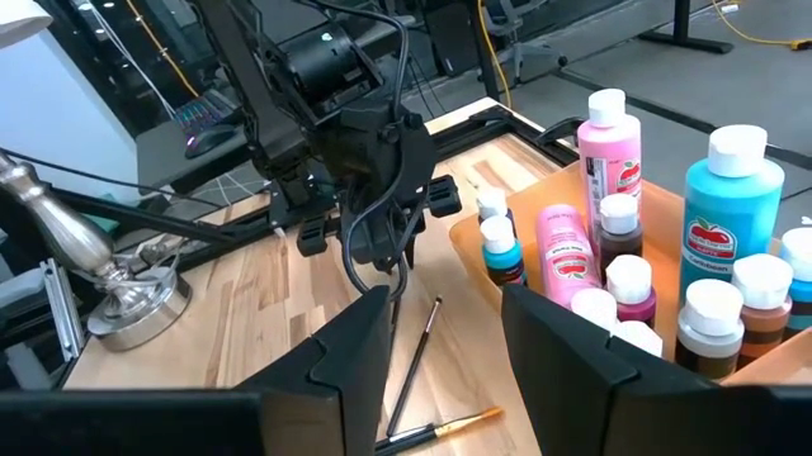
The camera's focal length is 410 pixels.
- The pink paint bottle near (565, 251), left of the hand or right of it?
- right
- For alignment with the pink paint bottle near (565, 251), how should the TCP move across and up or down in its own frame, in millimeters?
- right by 126 mm and down by 96 mm
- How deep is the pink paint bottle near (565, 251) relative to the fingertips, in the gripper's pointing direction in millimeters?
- 245 mm
